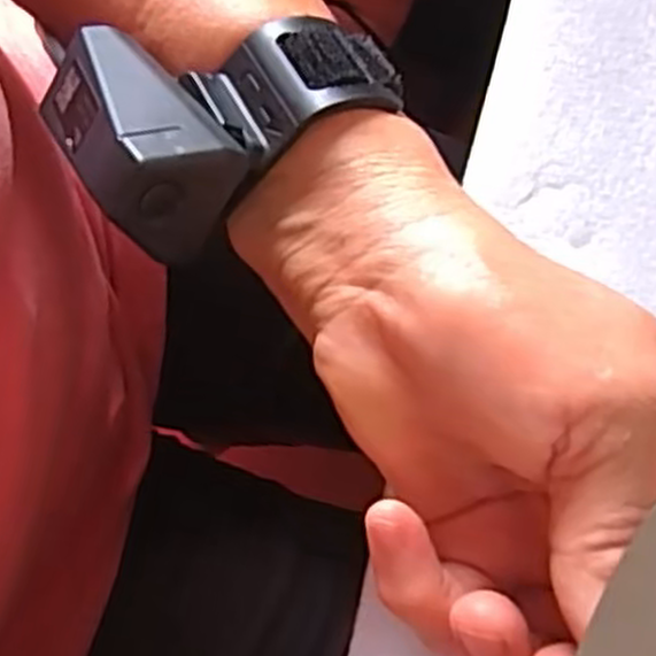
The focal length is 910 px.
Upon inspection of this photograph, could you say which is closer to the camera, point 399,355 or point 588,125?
point 399,355

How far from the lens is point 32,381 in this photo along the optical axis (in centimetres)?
29.8

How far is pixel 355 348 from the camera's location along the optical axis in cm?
22.5

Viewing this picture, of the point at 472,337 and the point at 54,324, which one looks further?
the point at 54,324

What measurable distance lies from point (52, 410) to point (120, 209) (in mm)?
137

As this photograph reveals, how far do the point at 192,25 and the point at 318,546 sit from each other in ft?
0.951

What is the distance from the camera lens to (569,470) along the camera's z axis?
205 mm

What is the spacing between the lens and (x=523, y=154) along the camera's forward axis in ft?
0.922

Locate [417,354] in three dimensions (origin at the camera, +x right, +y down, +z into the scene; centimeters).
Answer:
(2.0, 0.6, 21.4)

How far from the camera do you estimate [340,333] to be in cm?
22.8

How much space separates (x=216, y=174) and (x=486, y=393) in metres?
0.078

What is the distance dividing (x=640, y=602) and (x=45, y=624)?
271mm

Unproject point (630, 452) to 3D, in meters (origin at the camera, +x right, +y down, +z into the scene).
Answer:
(0.063, 0.025, 0.201)

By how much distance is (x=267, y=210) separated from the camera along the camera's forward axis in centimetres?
24.0

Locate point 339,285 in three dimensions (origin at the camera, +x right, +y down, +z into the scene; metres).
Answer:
(0.003, -0.011, 0.227)

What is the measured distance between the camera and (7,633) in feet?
1.158

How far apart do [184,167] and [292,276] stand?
0.155 feet

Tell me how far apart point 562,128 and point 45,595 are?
269 mm

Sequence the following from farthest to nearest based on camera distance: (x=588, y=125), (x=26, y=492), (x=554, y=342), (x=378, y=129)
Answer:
1. (x=26, y=492)
2. (x=588, y=125)
3. (x=378, y=129)
4. (x=554, y=342)

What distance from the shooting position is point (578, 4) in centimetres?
28.8

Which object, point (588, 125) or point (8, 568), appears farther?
point (8, 568)

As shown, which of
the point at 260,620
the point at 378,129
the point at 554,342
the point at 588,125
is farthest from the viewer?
the point at 260,620

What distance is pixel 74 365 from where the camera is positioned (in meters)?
0.336
